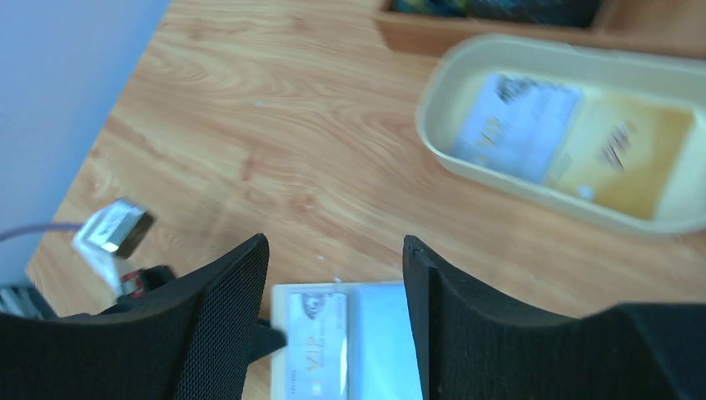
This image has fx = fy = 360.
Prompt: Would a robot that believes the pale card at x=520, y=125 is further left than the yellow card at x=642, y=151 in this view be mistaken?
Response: no

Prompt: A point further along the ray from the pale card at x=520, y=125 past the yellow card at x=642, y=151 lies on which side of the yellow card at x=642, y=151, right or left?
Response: right

